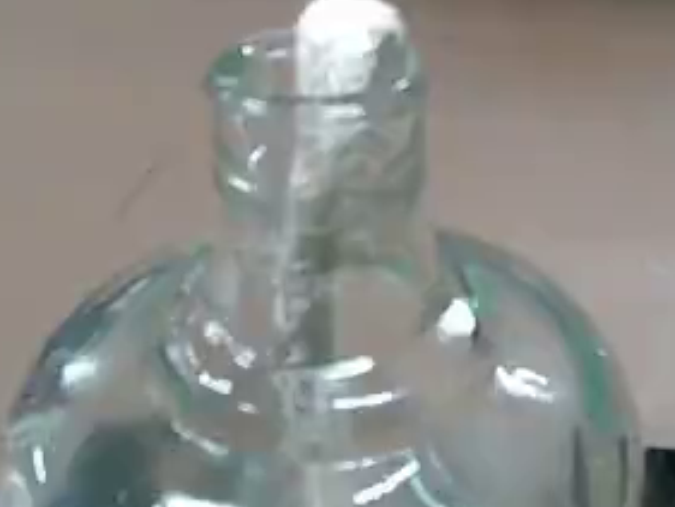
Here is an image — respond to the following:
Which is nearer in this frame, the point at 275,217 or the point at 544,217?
the point at 275,217

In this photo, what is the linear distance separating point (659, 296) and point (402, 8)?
0.20 m

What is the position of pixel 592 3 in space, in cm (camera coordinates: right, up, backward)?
(10.6, 10.4, -37.3)

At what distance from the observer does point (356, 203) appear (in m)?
0.10

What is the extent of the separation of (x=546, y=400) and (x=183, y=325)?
0.04 m

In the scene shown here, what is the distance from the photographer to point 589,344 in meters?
0.13

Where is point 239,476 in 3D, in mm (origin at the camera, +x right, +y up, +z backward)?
(-11, -24, -108)

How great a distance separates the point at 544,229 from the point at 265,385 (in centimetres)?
14.1

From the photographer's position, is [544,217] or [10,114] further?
[10,114]

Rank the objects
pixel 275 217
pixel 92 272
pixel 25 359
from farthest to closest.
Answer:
pixel 92 272 > pixel 25 359 > pixel 275 217

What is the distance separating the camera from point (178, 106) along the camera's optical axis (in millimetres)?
293

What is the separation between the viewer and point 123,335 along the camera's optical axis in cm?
11.9

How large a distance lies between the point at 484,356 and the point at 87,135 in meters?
0.19

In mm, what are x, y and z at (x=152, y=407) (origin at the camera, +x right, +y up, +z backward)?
(-21, -18, -113)

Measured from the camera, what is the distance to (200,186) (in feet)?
0.83

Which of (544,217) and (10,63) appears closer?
(544,217)

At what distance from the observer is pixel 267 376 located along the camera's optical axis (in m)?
0.11

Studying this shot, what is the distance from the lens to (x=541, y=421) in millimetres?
116

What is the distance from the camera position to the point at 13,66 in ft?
1.04

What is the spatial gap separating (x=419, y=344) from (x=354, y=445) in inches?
0.53

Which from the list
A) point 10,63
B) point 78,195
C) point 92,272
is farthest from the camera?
point 10,63

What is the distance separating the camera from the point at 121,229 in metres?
0.24
